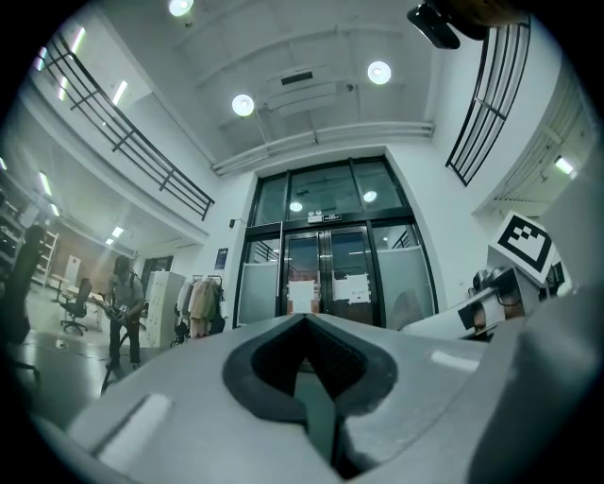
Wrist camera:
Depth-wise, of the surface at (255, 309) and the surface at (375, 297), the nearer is the surface at (375, 297).
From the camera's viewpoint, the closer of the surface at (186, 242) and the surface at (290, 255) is the surface at (290, 255).
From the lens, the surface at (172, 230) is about 227cm away.
